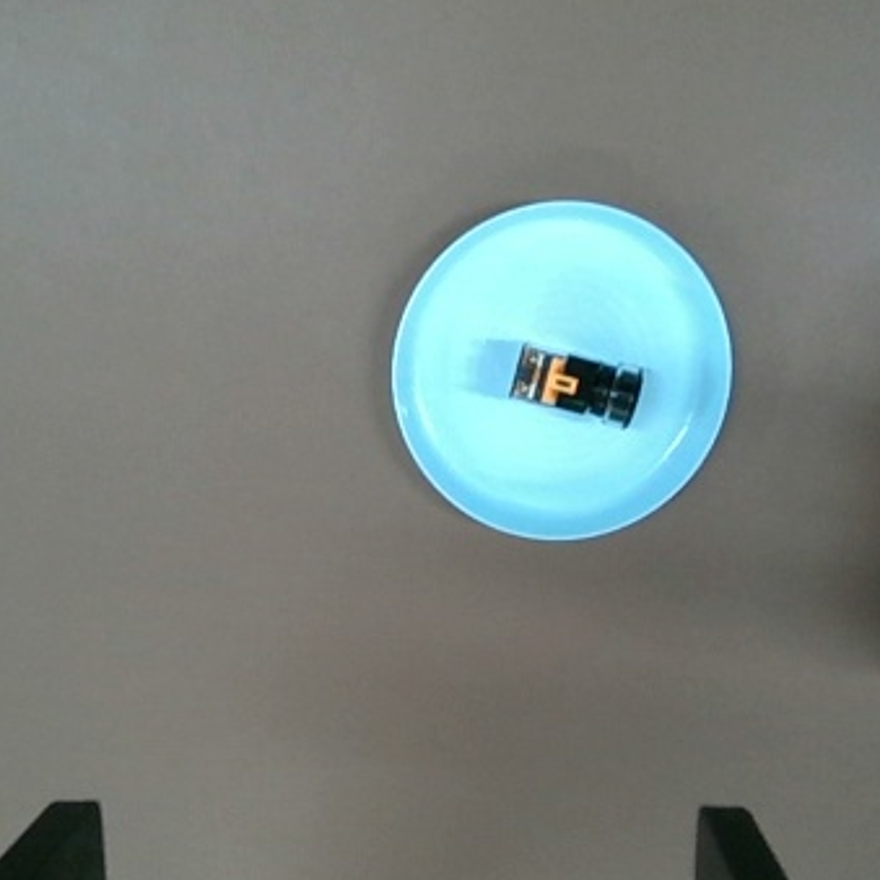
Q1. In this image, is the blue plate narrower than 40 cm? Return JSON.
A1. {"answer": true}

Q2. i need the depth for the blue plate
I need it in centimetres. Return JSON.
A2. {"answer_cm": 55.2}

